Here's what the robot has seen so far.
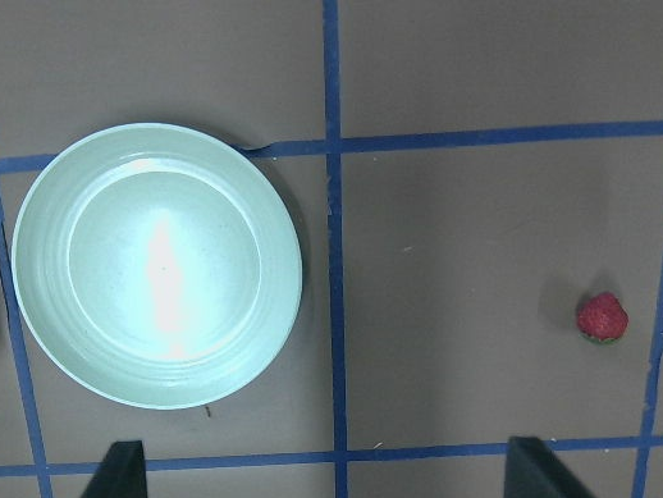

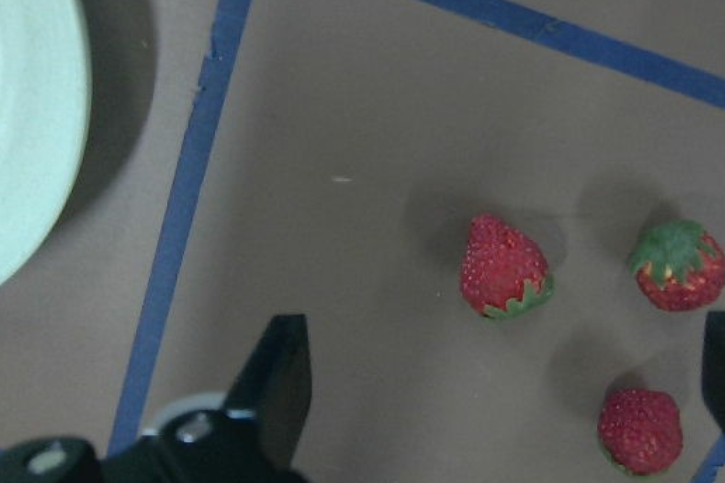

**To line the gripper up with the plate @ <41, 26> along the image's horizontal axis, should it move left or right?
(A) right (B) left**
B

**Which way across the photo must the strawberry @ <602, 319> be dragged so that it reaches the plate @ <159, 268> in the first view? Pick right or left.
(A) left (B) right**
A

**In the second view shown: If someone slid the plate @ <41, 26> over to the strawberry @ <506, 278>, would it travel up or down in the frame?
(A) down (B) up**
A

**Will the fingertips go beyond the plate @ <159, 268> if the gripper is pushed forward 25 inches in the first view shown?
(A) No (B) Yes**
B

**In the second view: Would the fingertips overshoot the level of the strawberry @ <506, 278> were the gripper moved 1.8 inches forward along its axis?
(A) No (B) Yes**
A

